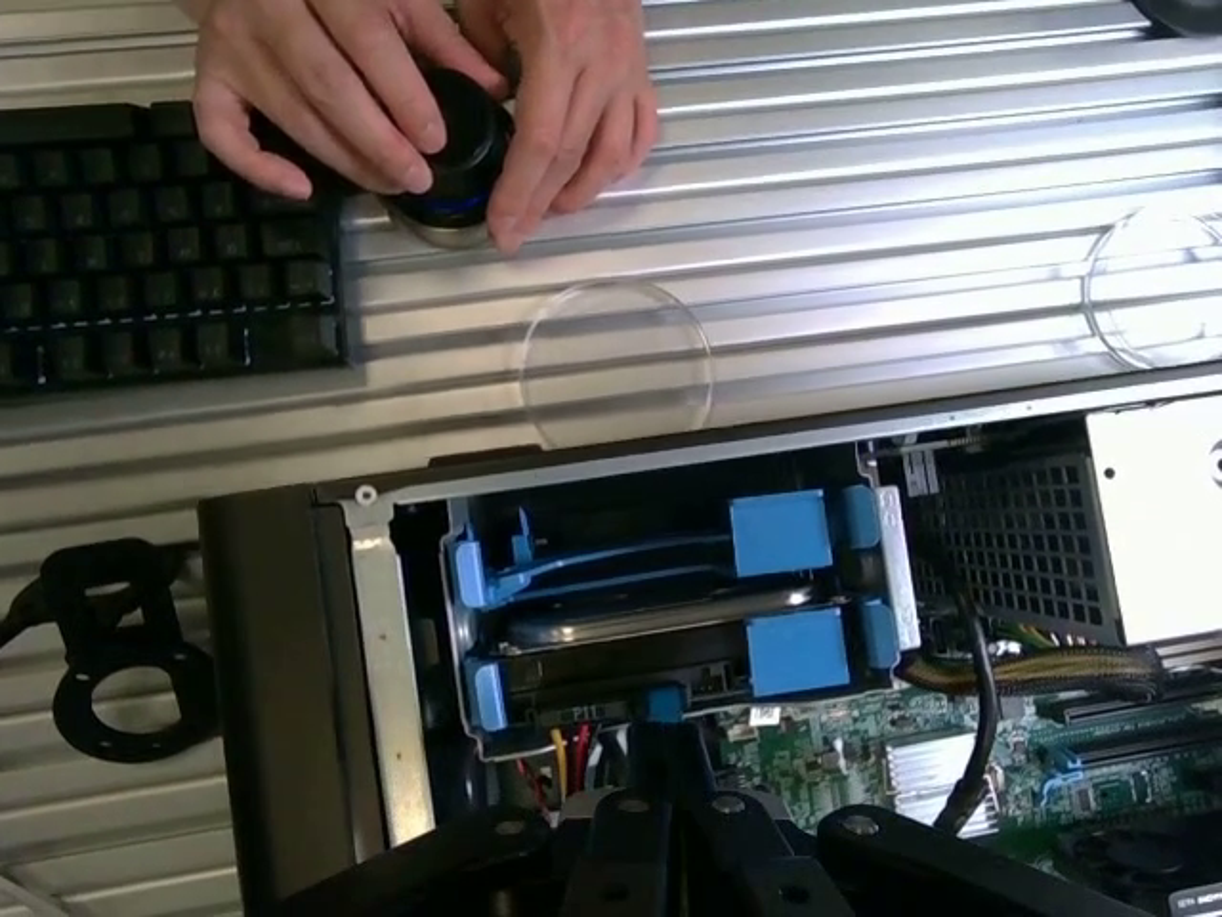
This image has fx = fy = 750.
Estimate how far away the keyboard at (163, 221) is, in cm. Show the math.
Physical size ~ 11.9 cm
Endpoints: (155, 106), (175, 375)
Size in the image = sqrt((175 - 155)**2 + (375 - 106)**2) = 270 px
Depth = focal length * physical size / size in the image = 750 * 11.9 / 270 = 33.1 cm
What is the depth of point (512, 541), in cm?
22.5
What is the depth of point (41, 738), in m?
0.329
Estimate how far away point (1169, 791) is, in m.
0.347
